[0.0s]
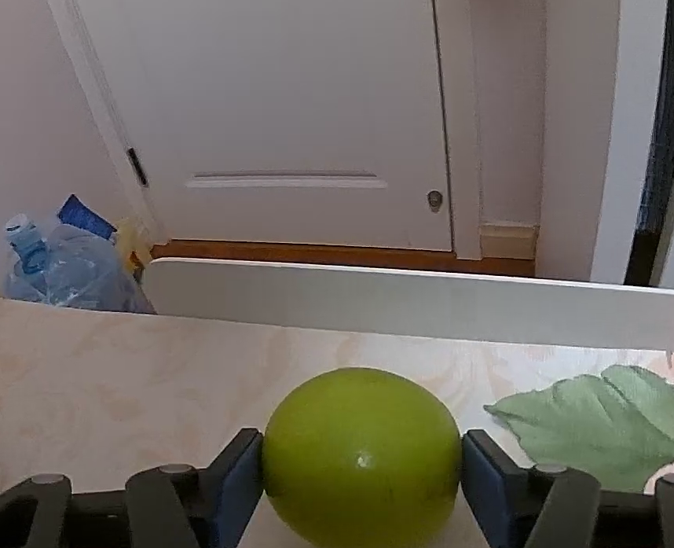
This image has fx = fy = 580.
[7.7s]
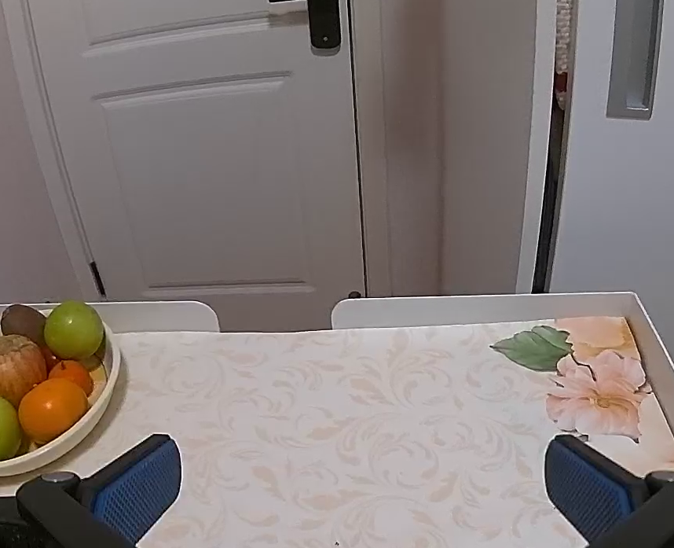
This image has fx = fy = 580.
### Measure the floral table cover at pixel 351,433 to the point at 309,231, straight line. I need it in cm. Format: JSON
{"result_cm": 105.5}

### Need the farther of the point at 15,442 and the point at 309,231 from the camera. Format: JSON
{"result": "point at 309,231"}

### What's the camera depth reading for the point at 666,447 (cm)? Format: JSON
{"result_cm": 37.0}

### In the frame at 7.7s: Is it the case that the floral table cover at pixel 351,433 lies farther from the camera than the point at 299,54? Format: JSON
{"result": false}

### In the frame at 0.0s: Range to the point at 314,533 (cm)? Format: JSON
{"result_cm": 11.7}

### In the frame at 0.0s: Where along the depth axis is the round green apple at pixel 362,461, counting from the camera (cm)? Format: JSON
{"result_cm": 11.1}

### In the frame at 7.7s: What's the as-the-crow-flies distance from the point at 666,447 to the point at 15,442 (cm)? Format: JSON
{"result_cm": 49.0}

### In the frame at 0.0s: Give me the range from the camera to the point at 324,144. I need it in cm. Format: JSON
{"result_cm": 120.2}

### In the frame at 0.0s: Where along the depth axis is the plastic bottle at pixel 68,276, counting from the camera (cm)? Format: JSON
{"result_cm": 88.6}

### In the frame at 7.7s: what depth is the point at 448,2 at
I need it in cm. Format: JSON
{"result_cm": 96.4}

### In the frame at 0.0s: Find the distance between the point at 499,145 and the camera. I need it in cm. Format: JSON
{"result_cm": 108.8}

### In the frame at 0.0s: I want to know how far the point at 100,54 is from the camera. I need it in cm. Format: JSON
{"result_cm": 116.8}

